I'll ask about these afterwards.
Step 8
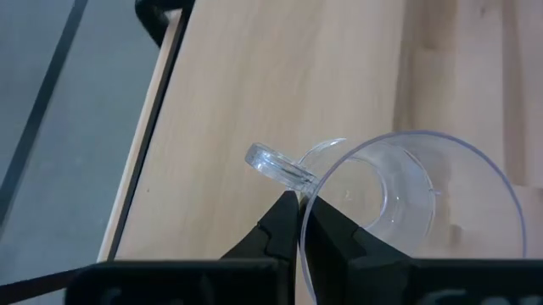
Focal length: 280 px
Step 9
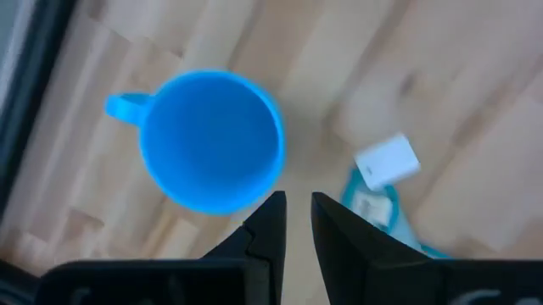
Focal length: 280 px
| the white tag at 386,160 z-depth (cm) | 26.8 |
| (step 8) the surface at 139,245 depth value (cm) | 24.9 |
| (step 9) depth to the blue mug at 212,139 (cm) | 26.7 |
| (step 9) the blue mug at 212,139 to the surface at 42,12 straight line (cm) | 19.9 |
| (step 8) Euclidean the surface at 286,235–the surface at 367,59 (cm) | 25.2 |
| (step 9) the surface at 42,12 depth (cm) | 25.6 |
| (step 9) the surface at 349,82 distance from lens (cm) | 25.6 |
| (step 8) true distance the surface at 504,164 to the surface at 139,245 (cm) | 35.2 |
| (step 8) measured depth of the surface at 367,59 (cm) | 27.4 |
